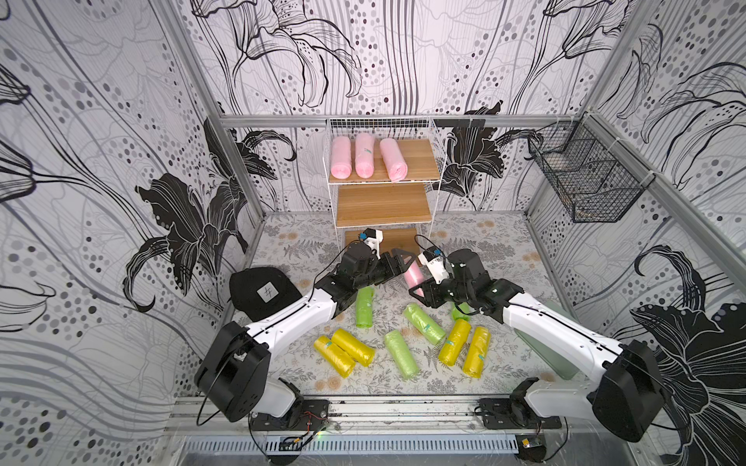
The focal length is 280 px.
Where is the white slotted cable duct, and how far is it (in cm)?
(348, 444), 71.6 cm
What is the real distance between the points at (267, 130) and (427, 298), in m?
0.780
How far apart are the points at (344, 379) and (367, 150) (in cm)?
64.0
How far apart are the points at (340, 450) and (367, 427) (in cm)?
8.2
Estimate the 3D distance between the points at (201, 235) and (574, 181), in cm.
119.1
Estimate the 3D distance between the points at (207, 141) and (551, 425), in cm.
127.5
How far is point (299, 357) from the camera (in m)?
0.855
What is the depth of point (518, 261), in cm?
107.3
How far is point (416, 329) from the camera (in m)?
0.893
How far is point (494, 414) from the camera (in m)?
0.745
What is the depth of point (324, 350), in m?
0.827
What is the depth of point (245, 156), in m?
1.059
